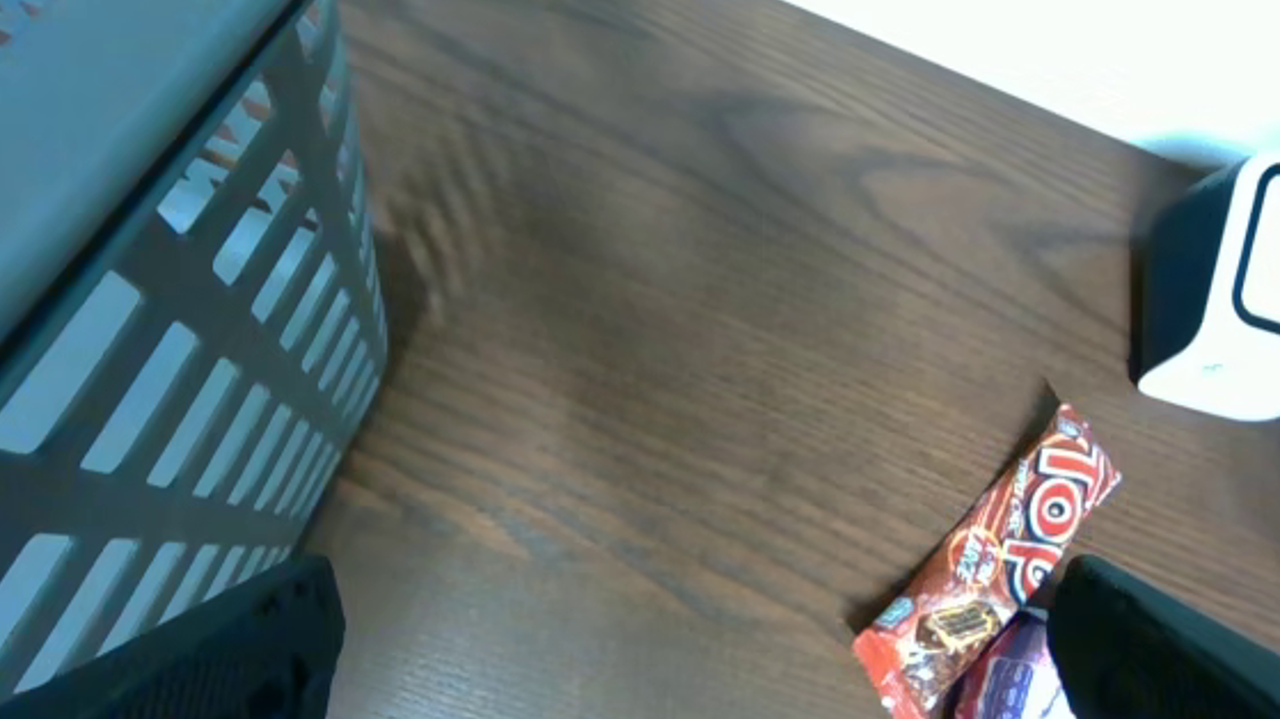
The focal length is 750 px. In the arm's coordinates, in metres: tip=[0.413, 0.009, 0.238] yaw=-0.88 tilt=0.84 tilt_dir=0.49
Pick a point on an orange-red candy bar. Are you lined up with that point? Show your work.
Orange-red candy bar: at (997, 557)
Spot straight below the gripper: (562, 608)
Offset right in the picture ≈ 0.198 m
Offset up in the picture ≈ 0.023 m
Picture right, in the arm's axes = (cos(yaw), sin(yaw)) = (cos(-0.88), sin(-0.88)) = (0.637, -0.771)
Picture up, in the arm's axes = (-sin(yaw), cos(yaw)) = (0.771, 0.637)
Move = offset right × picture right + offset up × picture up = 0.198 × (0.637, -0.771) + 0.023 × (0.771, 0.637) = (0.144, -0.138) m
New position = tip + move = (0.413, 0.009) + (0.144, -0.138) = (0.557, -0.129) m
Length of the move = √(0.144² + (-0.138)²) = 0.199 m
Lined up (within 0.02 m)? 0.199 ≥ 0.02, so no
